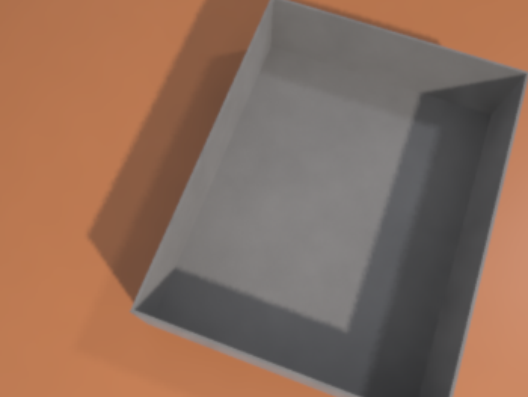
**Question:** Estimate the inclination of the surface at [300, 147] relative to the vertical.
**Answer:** 90 deg

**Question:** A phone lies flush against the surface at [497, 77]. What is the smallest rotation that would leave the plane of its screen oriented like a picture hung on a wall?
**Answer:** 0 deg

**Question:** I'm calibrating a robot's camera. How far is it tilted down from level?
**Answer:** 68 deg

